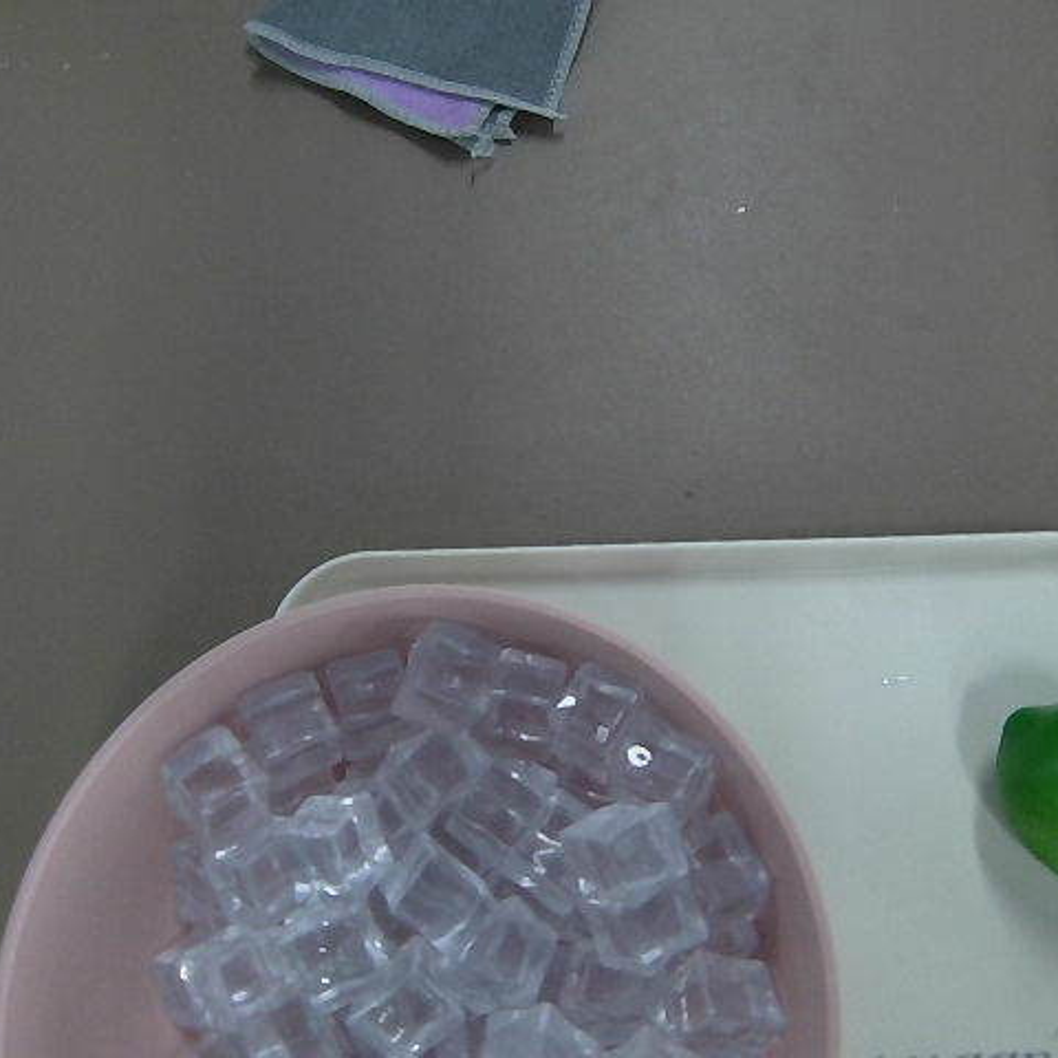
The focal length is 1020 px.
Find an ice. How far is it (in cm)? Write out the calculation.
Pixel: (450, 673)
Edges: (433, 726), (465, 629)
Span in pixels = √((465 - 433)² + (726 - 629)²) = 102 px
True span ≈ 2.8 cm
Distance = focal length · true span / span in pixels = 1020 · 2.8 / 102 = 28.0 cm
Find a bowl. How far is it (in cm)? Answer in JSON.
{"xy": [93, 913], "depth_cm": 26.5}
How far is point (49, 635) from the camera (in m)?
0.364
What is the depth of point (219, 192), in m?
0.414
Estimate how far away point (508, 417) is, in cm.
38.7
